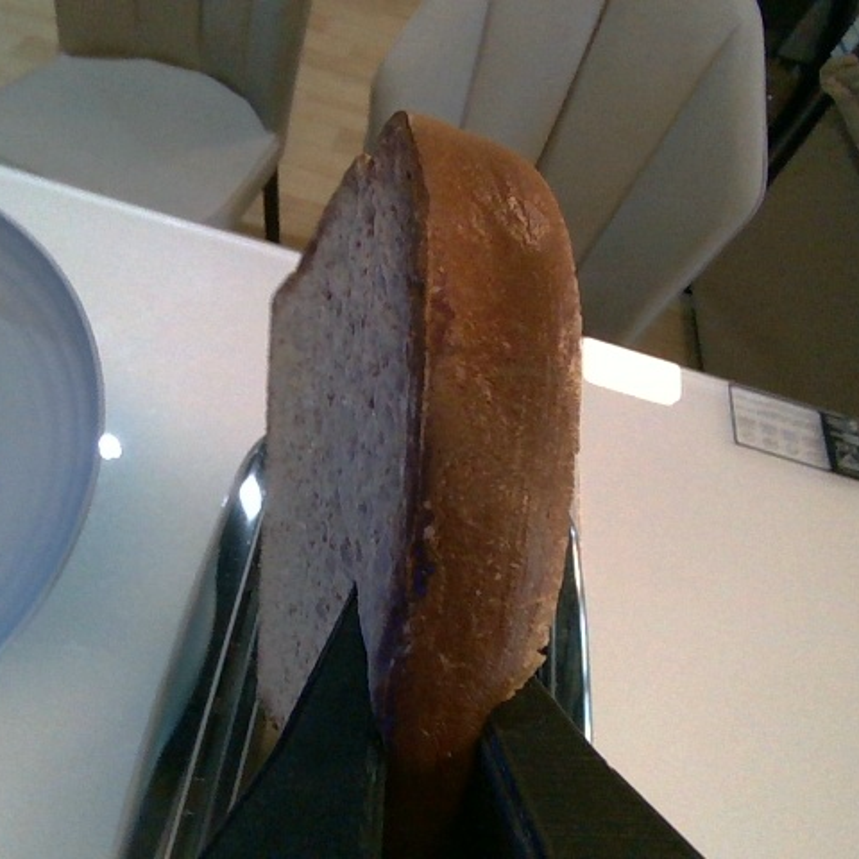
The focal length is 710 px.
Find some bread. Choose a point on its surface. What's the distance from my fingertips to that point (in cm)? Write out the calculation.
Where the fingertips would meet: at (405, 597), depth ≈ 10.0 cm
Bread: at (423, 430), depth ≈ 7.1 cm
Forward = object depth - fingertip depth = 7.1 - 10.0 = -2.9 cm
Right of the fingertips ≈ -0.1 cm
Down from the fingertips ≈ -2.3 cm
Total distance = √(forward² + right² + down²) = √((-2.9)² + (-0.1)² + (-2.3)²) = 3.7 cm
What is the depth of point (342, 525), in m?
0.102
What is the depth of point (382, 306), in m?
0.088
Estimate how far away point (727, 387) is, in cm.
65.9
